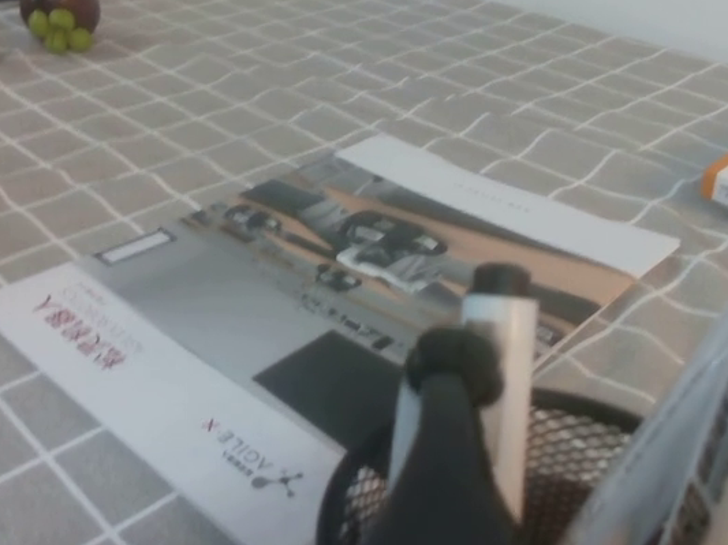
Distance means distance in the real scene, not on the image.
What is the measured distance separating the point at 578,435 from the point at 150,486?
0.161 metres

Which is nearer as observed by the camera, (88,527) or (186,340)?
(88,527)

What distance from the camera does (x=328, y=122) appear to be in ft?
1.931

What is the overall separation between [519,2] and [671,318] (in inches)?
20.80

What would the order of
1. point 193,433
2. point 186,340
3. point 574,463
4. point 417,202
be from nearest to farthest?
point 574,463 → point 193,433 → point 186,340 → point 417,202

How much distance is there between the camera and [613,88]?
662mm

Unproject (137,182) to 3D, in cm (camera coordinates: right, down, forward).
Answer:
(-13.8, -5.5, 49.9)

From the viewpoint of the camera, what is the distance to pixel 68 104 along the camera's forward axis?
0.601 metres

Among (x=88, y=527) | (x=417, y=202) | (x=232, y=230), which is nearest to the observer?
(x=88, y=527)

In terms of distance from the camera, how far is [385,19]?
2.638 feet

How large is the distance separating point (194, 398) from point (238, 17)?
1.834ft

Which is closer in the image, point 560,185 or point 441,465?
point 441,465

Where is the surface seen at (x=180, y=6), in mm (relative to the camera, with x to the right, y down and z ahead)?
(-183, -267, 827)

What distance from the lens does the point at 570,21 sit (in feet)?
2.653

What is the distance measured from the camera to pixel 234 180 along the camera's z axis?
1.660 feet

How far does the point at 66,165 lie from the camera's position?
0.514 metres

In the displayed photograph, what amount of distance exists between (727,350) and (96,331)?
288 millimetres

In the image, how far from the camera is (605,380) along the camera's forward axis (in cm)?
35.7

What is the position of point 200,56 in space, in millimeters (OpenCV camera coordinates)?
(-139, -184, 701)

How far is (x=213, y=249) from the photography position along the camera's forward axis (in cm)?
43.6

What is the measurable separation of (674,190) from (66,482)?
1.266 feet

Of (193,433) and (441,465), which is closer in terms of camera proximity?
(441,465)

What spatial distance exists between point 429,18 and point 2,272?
1.744 feet
